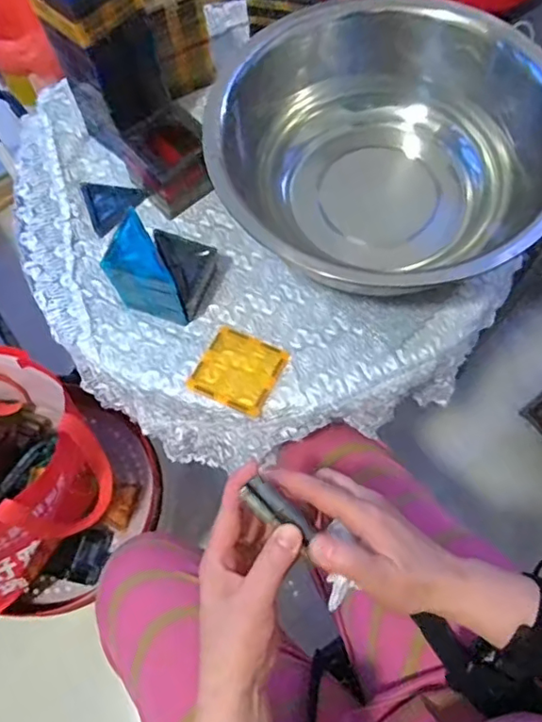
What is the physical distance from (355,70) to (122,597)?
58.1cm

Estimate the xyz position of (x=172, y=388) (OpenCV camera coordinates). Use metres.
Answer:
(-0.096, 0.029, 0.552)

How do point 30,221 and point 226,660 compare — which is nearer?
point 226,660

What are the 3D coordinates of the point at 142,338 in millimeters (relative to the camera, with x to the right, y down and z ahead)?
(-132, -21, 582)

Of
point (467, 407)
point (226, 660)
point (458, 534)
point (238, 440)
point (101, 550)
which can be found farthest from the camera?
point (467, 407)

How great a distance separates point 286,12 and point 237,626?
0.620m

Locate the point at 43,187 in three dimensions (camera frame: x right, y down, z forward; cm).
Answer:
(-26.1, -19.8, 66.5)

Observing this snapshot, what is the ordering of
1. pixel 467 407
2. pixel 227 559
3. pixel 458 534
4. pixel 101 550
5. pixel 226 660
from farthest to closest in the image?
1. pixel 467 407
2. pixel 101 550
3. pixel 458 534
4. pixel 227 559
5. pixel 226 660

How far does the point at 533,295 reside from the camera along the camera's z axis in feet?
3.790

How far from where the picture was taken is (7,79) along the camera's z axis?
1365mm

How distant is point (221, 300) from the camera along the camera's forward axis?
60.4cm

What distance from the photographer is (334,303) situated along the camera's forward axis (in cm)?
59.5

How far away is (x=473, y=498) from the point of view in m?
1.168

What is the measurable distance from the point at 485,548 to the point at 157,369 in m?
0.368

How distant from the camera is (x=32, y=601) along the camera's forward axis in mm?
778

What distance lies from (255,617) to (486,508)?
936mm

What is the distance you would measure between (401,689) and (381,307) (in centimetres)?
36.3

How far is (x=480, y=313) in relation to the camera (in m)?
0.592

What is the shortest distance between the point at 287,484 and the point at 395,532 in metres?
0.085

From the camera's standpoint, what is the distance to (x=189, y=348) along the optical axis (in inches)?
22.69

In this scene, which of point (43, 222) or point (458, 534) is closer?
point (458, 534)

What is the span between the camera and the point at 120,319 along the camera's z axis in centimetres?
59.3
